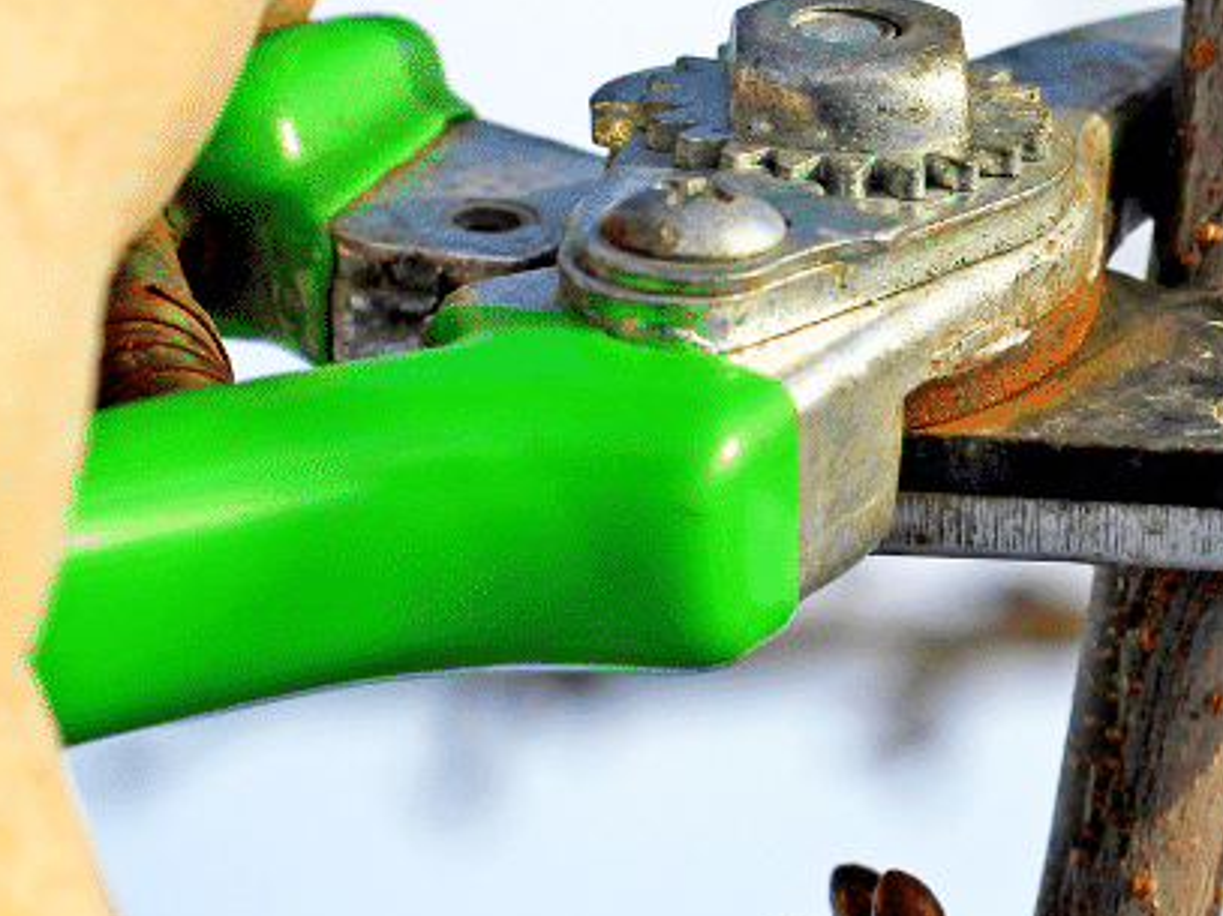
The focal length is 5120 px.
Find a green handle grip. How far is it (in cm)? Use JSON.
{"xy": [428, 521], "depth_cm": 22.4}
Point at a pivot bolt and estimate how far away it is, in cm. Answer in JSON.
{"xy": [848, 73], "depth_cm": 25.1}
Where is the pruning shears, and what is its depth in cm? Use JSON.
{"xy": [975, 343], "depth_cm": 24.4}
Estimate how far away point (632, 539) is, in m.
0.225
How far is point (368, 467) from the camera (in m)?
0.223
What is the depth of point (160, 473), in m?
0.219
